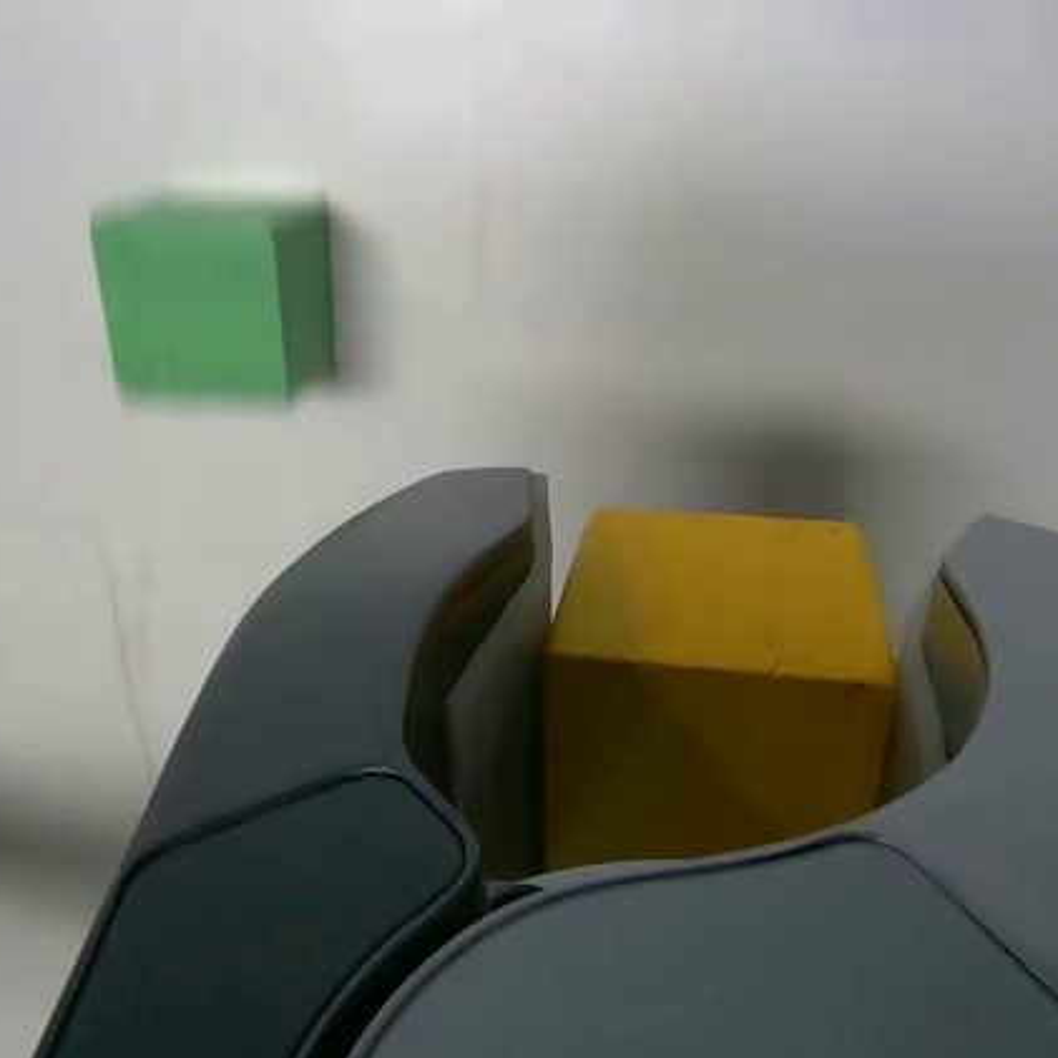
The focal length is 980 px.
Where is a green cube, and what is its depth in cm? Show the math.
Location: (217, 295)
Edge pixels: (101, 297), (332, 297)
Size in the image = 332 - 101 = 231 px
Physical size ~ 5.4 cm
Distance from the camera = focal length * physical size / size in the image = 980 * 5.4 / 231 = 22.9 cm
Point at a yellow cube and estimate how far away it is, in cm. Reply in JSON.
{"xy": [725, 684], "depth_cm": 11.0}
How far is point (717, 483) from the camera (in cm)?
26.0
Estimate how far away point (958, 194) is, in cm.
21.9
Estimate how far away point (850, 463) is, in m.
0.253
